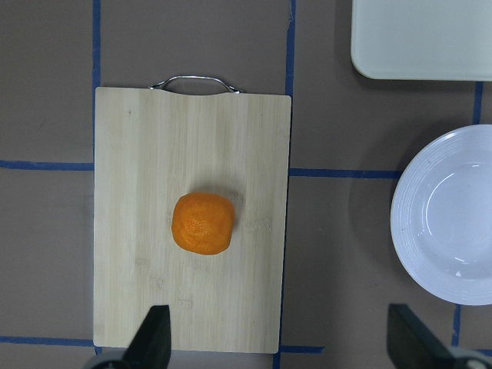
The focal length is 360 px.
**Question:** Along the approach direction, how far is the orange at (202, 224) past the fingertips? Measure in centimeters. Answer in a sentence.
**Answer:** Along the gripper's pointing direction, the orange at (202, 224) lies ahead of the fingertips by 22.4 cm.

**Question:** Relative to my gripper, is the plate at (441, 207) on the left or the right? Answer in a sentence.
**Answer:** In this image, the plate at (441, 207) sits on the gripper's right.

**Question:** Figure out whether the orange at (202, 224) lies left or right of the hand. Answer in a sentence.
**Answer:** The orange at (202, 224) is positioned to the gripper's left.

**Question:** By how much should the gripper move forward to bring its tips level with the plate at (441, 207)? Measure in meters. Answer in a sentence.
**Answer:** The fingertips would draw even with the plate at (441, 207) after a forward move of 0.300 m.

